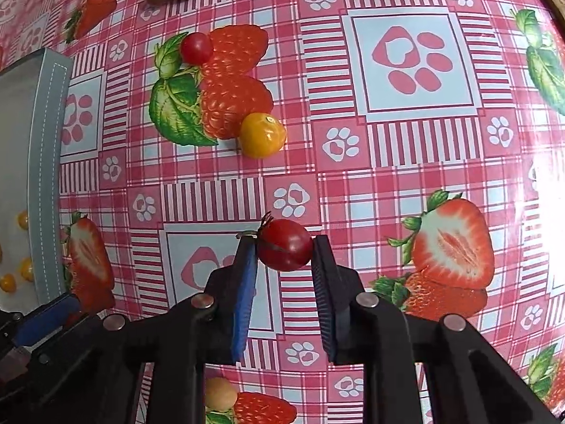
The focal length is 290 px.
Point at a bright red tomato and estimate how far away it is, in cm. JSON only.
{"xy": [285, 244], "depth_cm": 11.4}
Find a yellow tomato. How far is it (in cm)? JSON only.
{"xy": [262, 134], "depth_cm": 14.5}
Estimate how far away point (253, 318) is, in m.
0.162
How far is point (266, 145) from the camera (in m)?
0.147
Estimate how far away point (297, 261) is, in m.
0.116
